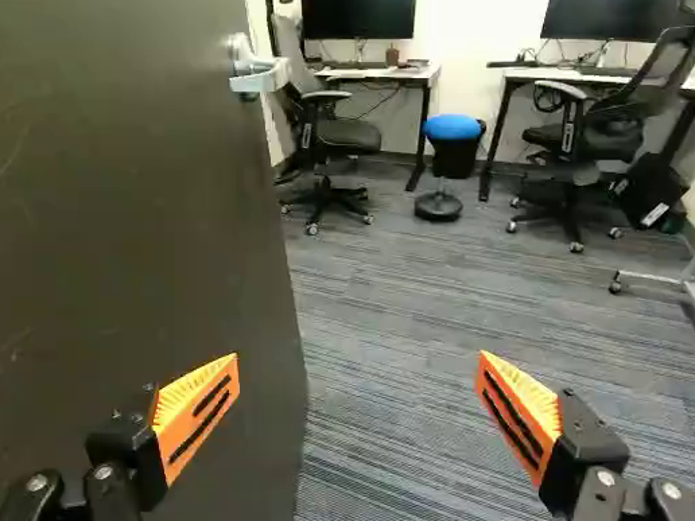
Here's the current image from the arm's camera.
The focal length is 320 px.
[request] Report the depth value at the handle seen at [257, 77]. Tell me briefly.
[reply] About 0.46 m.
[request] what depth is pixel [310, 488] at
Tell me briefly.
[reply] The camera is 0.89 m from pixel [310, 488].
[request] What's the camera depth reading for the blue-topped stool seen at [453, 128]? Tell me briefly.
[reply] About 1.82 m.
